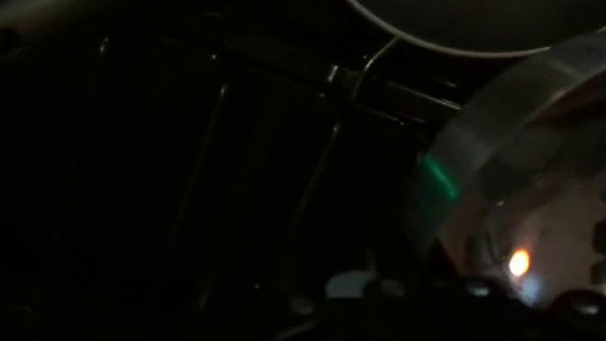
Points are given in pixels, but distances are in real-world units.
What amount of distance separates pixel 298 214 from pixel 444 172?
0.822 feet

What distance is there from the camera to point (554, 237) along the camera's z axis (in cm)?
19.4

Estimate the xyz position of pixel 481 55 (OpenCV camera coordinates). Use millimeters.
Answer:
(78, -50, 293)

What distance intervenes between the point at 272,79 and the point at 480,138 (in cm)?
22.9

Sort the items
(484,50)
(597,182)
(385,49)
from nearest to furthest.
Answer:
(597,182), (484,50), (385,49)

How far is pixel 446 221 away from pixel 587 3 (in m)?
0.196

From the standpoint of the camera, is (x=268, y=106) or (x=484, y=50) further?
(x=268, y=106)

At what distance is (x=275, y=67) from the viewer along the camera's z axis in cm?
36.9

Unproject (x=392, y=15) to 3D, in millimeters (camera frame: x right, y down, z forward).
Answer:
(39, -68, 293)

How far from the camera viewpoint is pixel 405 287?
0.130 metres

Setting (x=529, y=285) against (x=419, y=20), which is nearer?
(x=529, y=285)

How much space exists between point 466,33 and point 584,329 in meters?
0.207

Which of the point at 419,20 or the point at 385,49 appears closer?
the point at 419,20

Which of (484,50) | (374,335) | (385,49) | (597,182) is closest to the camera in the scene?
(374,335)

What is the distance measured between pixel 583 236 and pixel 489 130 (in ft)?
0.207

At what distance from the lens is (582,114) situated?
0.180 meters

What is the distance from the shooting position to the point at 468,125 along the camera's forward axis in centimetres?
16.3

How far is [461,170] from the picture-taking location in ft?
0.500

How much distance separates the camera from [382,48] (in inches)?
14.26

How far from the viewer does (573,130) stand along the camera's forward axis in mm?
182

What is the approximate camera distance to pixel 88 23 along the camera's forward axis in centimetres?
27.7

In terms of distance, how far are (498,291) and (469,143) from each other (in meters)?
0.042

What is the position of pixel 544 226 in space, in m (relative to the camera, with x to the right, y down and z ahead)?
(0.070, 0.016, 0.193)
